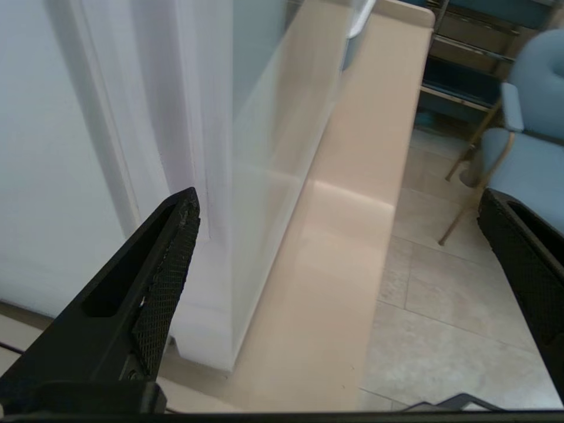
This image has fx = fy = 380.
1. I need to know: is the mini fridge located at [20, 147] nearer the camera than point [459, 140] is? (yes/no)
yes
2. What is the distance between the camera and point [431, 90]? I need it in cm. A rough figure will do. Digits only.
201
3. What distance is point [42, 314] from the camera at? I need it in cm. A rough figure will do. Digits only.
29
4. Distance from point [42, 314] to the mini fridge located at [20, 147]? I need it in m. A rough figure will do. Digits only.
0.19
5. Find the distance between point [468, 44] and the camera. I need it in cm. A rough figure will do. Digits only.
192
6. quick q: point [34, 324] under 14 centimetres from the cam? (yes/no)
no
